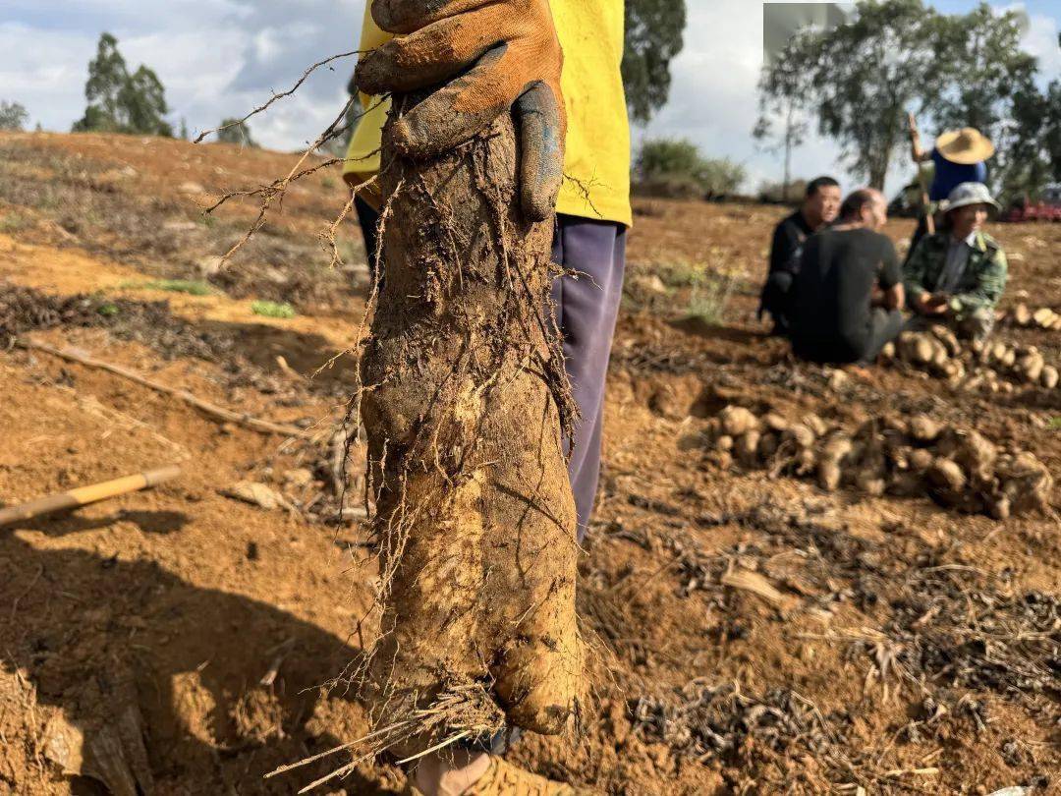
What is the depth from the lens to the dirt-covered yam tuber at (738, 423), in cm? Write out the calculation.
Edges: (719, 420), (758, 421)
True size across the view ≈ 19.9 cm
Apparent size = sqrt((758 - 719)^2 + (421 - 420)^2) = 39 px
Focal length ≈ 730 px
Distance = focal length * true size / apparent size = 730 * 19.9 / 39 = 372.5 cm
